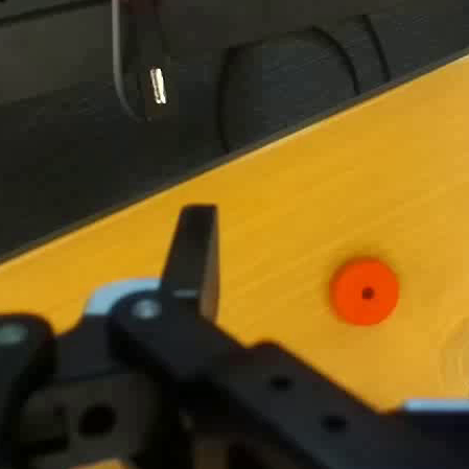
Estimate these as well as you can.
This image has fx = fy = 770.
Q: Hey, how wide's the orange disc @ [365, 286]? Reply in plain English.
A: Probably around 0.036 meters.
